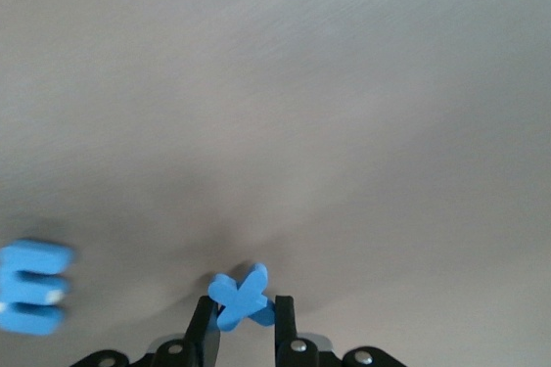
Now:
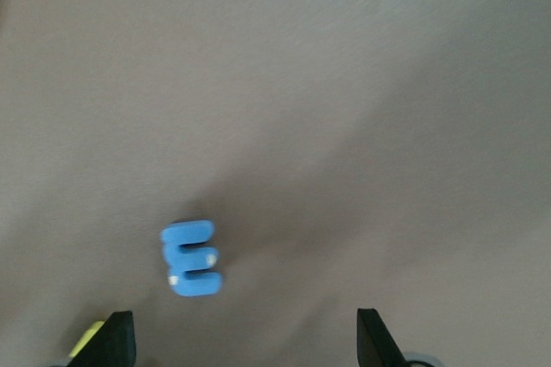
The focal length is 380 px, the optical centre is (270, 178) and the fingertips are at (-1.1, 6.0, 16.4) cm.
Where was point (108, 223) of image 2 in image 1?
out of view
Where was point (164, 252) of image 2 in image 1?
out of view
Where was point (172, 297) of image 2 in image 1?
out of view
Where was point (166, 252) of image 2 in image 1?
out of view
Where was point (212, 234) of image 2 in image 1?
[66, 265]
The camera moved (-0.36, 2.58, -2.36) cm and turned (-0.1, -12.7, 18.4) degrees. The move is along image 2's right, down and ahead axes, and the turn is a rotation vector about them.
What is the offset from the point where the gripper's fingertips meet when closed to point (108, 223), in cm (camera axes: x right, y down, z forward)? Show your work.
In image 1: out of view, so can't triangulate
Depth ≈ 19.0 cm
Right of the camera = (x − centre x) × depth ÷ focal length = (108 − 270) × 19.0 ÷ 380 = -8.1 cm
Down from the camera = (y − centre y) × depth ÷ focal length = (223 − 178) × 19.0 ÷ 380 = 2.2 cm
From the fingertips = (right, down, depth) − fingertips = (-8.1, 2.2, 19.0) − (-1.1, 6.0, 16.4) = (-7.0, -3.8, 2.6) cm
Between the fingers? no
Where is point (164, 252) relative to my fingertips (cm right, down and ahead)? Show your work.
In image 1: out of view, so can't triangulate
Depth ≈ 18.2 cm
Right of the camera = (x − centre x) × depth ÷ focal length = (164 − 270) × 18.2 ÷ 380 = -5.1 cm
Down from the camera = (y − centre y) × depth ÷ focal length = (252 − 178) × 18.2 ÷ 380 = 3.5 cm
From the fingertips = (right, down, depth) − fingertips = (-5.1, 3.5, 18.2) − (-1.1, 6.0, 16.4) = (-4.0, -2.5, 1.8) cm
Between the fingers? no
